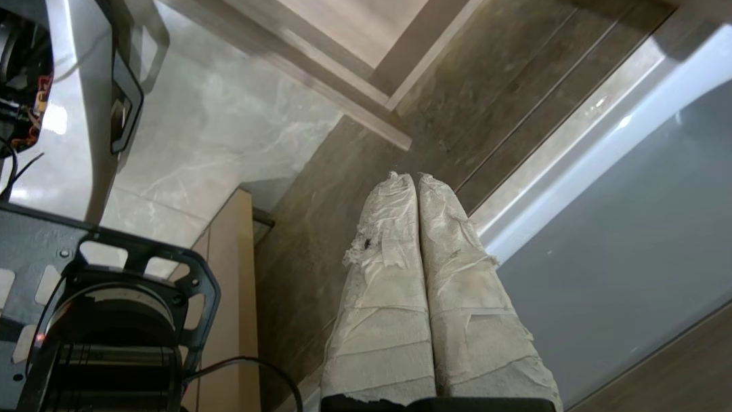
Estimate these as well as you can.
the point at (598,120)-the point at (159,157) closer to camera: point at (598,120)
Euclidean distance the point at (316,190) to the point at (277,230) (centimetres): 16.5
the point at (232,67) observed depth (centimetres): 99.5
more remote of the point at (372,82) and the point at (277,230): point at (277,230)
